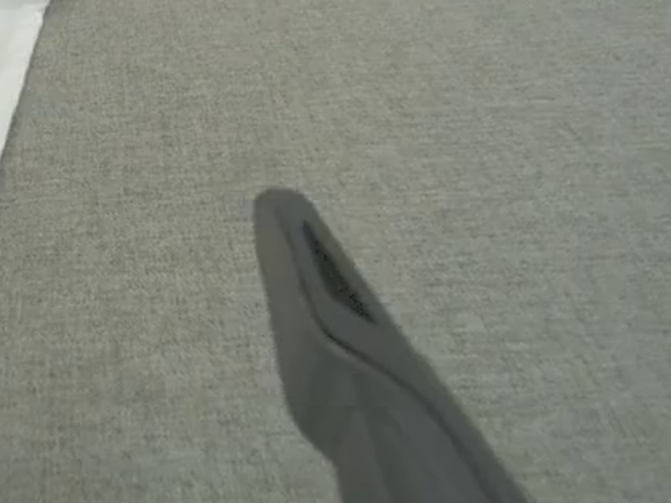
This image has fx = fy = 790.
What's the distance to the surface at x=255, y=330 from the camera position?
0.156 meters
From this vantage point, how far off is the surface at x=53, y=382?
0.142 meters
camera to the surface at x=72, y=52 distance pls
0.216 meters
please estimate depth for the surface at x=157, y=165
0.183 meters
